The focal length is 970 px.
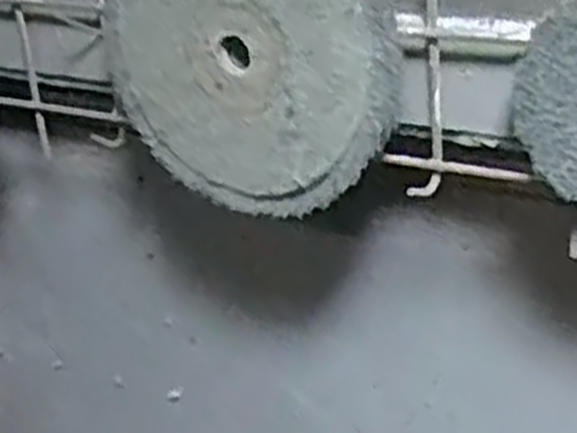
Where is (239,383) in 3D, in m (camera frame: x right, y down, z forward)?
(-0.029, 0.098, 0.573)

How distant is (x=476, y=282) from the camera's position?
1.529 feet

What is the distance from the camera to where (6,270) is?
64.7cm

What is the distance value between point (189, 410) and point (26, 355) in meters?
0.147

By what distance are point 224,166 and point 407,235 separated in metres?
0.108

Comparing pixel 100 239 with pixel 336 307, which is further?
pixel 100 239

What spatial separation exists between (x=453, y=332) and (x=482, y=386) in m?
0.033

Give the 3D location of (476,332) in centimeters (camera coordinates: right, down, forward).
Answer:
(9.2, 5.7, 47.8)

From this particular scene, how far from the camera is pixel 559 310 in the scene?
450 millimetres

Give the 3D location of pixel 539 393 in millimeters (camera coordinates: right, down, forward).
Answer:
(123, 87, 479)

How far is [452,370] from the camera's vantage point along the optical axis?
0.492m

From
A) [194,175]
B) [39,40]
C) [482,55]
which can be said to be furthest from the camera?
[39,40]

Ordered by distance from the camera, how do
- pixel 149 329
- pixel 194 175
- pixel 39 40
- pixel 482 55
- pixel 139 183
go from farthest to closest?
pixel 149 329
pixel 139 183
pixel 39 40
pixel 194 175
pixel 482 55

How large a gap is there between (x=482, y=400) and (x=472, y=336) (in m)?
0.039

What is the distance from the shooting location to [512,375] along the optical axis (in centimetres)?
48.1

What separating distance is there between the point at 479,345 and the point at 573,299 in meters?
0.058

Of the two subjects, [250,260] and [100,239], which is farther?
[100,239]

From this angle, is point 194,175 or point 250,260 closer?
point 194,175

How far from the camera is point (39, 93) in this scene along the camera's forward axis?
485 millimetres

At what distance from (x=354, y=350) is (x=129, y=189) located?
0.508 feet

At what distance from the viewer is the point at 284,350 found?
21.39 inches

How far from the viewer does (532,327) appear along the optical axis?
1.519 ft

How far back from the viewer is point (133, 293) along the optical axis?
0.590 meters
